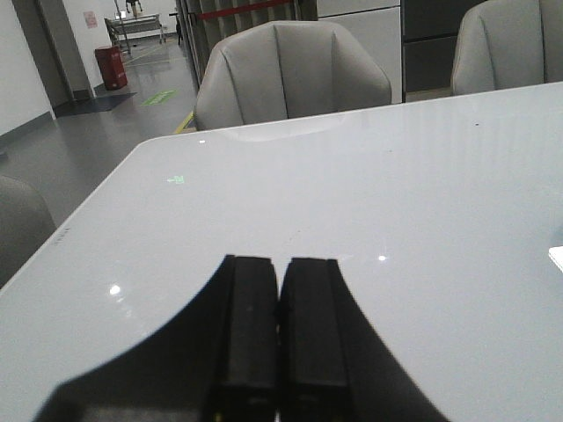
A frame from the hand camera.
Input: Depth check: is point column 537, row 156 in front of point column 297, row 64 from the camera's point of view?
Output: yep
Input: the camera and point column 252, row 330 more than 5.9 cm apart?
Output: yep
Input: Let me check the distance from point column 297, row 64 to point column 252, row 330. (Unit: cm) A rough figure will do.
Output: 110
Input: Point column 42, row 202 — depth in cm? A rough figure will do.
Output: 77
